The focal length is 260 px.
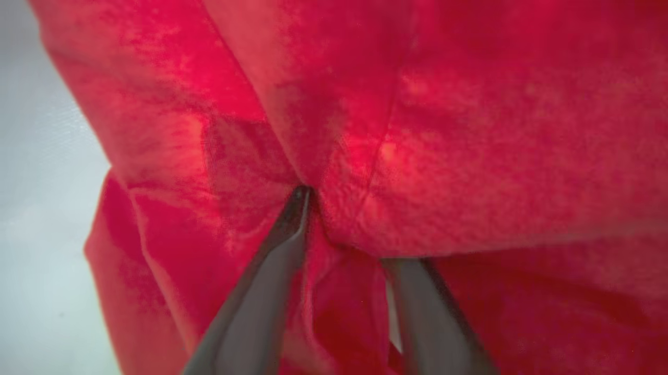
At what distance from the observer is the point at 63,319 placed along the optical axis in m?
0.09

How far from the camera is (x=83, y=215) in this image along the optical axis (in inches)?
3.57

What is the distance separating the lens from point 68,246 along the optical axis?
88 mm

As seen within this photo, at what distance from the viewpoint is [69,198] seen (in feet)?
0.29

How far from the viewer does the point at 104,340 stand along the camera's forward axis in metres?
0.09

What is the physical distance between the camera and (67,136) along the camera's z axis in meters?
0.09

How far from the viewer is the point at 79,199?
90 millimetres

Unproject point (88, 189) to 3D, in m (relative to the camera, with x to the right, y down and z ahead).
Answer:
(-0.093, 0.005, 0.091)

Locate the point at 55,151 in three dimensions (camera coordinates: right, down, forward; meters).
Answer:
(-0.101, -0.010, 0.085)

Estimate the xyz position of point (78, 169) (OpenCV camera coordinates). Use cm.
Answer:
(-9.5, -0.3, 8.9)

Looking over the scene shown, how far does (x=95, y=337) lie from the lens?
0.291 feet

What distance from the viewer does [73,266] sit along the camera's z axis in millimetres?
89
